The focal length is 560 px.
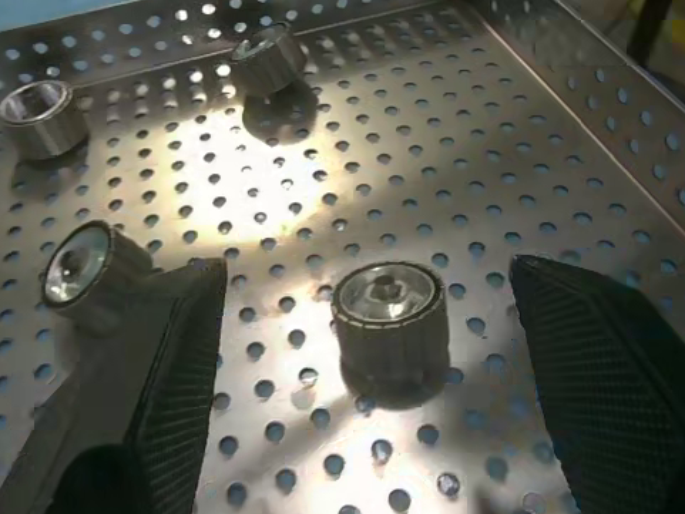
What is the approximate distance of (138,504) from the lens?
2.47 inches

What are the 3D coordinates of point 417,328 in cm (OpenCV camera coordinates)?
(2.3, 2.2, 17.5)

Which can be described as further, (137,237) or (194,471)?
(137,237)

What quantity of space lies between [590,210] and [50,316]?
0.210 m

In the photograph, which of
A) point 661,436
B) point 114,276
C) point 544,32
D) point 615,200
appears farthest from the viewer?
point 544,32

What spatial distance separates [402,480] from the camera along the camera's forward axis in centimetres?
16.4

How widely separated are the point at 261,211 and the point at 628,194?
14.7 centimetres

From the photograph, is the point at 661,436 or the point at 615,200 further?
the point at 615,200

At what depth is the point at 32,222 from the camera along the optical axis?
0.763ft

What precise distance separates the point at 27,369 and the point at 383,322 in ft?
0.414

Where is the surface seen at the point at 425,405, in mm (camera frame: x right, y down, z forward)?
(25, 46, 177)

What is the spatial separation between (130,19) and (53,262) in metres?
0.156

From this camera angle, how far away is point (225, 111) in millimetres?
272

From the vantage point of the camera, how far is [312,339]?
0.637ft

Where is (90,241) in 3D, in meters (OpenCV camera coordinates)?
(-0.092, -0.006, 0.198)

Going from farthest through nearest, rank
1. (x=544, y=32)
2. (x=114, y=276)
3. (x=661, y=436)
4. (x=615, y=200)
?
(x=544, y=32), (x=615, y=200), (x=114, y=276), (x=661, y=436)

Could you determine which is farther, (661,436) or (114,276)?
(114,276)

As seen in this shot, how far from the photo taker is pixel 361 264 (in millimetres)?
211

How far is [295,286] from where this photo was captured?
208 mm

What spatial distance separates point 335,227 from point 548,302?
0.452 feet

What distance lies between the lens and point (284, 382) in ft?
0.607

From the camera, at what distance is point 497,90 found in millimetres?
271
